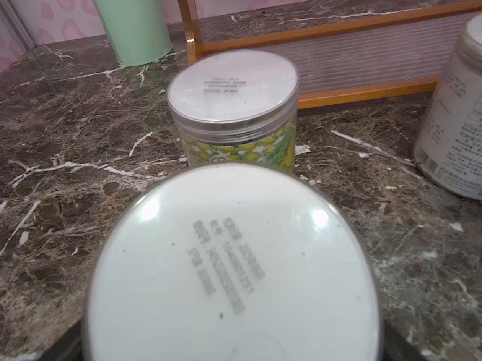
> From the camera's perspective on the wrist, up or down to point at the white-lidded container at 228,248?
up
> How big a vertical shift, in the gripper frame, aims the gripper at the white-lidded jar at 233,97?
up by 2.1 in
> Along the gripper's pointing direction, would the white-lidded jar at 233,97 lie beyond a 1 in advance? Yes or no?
yes
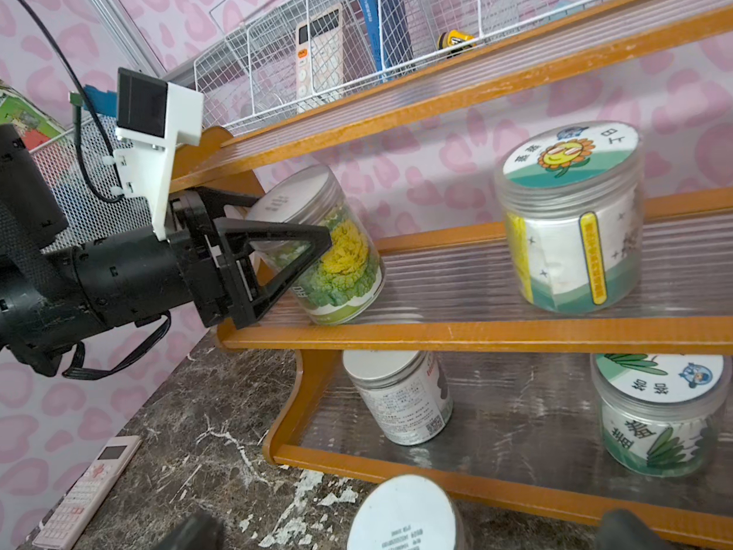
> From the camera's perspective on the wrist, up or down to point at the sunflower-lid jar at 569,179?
up
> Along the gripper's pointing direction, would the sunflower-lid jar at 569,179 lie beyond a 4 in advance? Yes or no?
yes
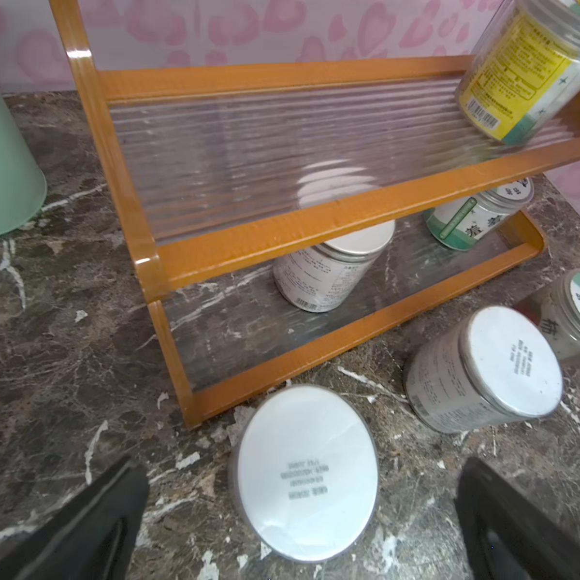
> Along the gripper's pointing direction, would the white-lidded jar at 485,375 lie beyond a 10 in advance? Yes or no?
no
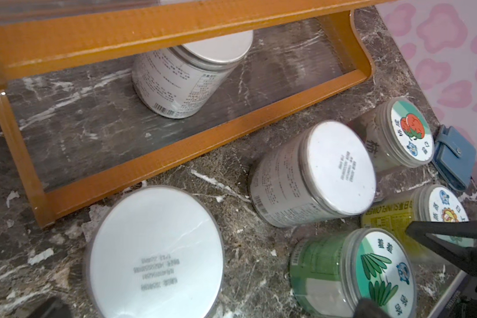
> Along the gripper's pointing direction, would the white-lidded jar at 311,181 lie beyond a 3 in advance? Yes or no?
yes
